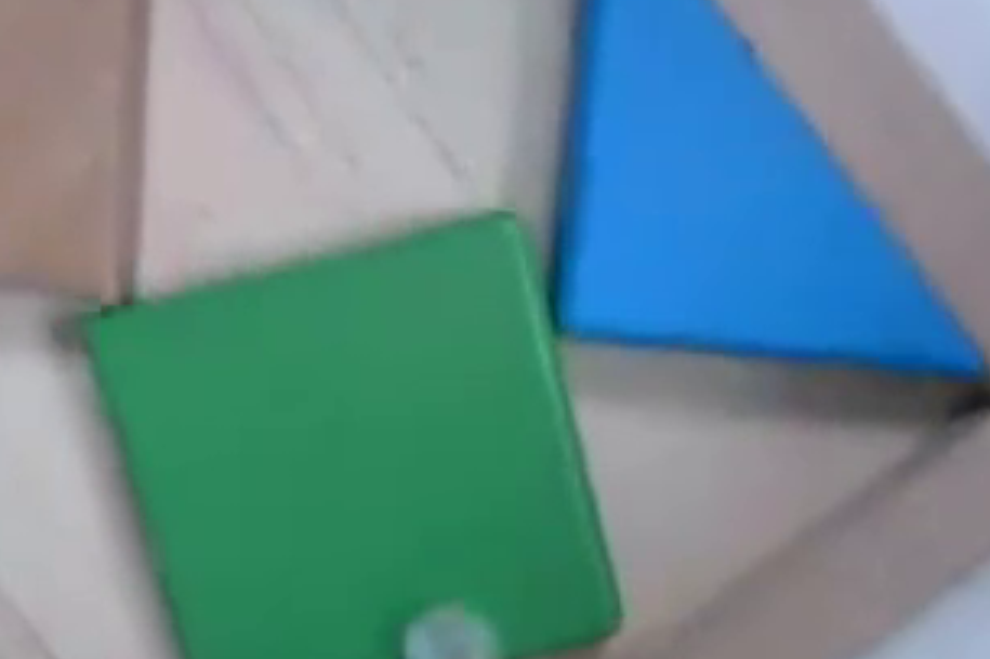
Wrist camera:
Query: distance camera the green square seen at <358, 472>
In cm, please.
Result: The depth is 12.1 centimeters.
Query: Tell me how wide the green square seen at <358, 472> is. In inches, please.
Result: roughly 1.5 inches
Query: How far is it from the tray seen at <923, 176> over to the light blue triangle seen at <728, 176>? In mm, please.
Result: That's roughly 15 millimeters.
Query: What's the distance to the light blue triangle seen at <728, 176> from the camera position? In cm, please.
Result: Roughly 11.2 centimeters.
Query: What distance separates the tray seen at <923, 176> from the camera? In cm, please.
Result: 11.4 centimeters from the camera.
